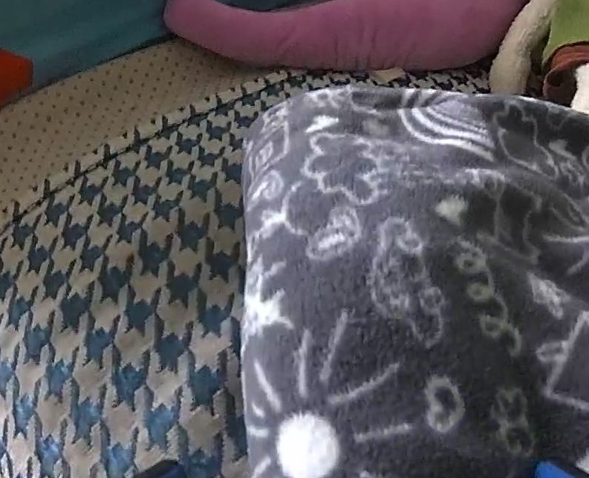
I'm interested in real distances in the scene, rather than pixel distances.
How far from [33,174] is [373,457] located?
26.3 centimetres

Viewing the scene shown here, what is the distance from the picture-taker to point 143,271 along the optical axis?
242 mm

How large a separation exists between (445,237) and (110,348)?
138 mm

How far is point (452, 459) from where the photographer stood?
11.8 centimetres

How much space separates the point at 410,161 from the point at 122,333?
0.431ft

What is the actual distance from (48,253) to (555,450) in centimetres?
23.7

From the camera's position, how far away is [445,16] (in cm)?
38.2

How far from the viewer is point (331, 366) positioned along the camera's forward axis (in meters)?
0.14

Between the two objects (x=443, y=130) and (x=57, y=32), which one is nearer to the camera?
(x=443, y=130)

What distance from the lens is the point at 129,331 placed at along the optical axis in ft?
0.72

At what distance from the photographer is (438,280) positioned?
145mm

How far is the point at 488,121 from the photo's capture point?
0.21 metres

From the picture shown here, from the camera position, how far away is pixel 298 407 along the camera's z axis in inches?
5.12

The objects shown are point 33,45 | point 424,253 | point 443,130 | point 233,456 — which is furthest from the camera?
point 33,45

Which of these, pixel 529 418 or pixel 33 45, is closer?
pixel 529 418

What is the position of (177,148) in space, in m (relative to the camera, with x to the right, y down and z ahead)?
(-0.069, -0.054, 0.319)

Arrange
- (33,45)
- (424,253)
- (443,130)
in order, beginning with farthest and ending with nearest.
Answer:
1. (33,45)
2. (443,130)
3. (424,253)

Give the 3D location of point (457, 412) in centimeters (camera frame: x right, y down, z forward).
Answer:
(4.0, 4.2, 12.7)

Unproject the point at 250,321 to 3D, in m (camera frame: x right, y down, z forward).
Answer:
(-0.013, 0.023, 0.156)

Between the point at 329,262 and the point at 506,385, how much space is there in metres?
0.06

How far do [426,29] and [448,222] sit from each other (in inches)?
10.96

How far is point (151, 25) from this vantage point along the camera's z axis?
0.37m
